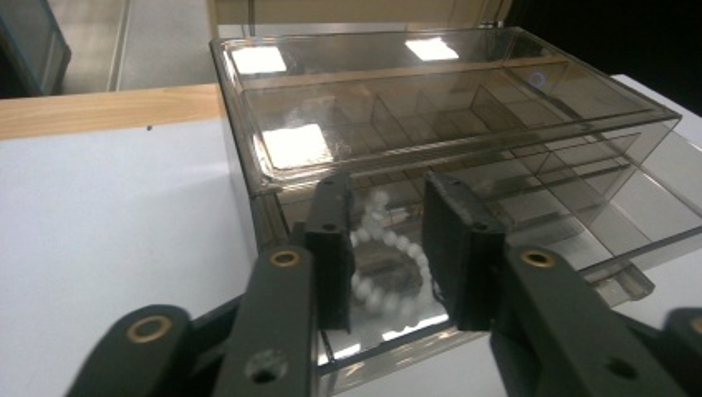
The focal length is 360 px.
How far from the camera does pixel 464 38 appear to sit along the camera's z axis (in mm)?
248

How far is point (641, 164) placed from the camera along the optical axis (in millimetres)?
214

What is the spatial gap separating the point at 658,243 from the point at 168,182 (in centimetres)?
27.8

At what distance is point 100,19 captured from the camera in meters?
2.001

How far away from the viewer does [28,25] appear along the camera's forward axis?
1.263m

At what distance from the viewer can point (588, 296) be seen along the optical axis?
0.061 m

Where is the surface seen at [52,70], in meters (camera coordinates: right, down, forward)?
(-1.148, -0.494, 1.368)

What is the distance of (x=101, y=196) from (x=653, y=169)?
35.1 cm

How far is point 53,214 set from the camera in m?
0.230

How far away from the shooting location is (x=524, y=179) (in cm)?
20.0

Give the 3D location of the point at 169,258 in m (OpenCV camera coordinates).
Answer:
(-0.110, 0.036, 0.217)

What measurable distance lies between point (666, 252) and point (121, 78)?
6.194 ft

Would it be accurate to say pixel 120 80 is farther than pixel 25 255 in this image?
Yes

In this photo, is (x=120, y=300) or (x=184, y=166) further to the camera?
(x=184, y=166)

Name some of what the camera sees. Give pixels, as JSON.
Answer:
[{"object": "white bead string", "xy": [381, 273]}]

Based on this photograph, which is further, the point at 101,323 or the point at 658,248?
the point at 101,323

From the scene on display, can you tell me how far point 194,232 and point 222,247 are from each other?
23 mm

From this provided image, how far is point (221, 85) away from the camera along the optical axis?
0.168 m
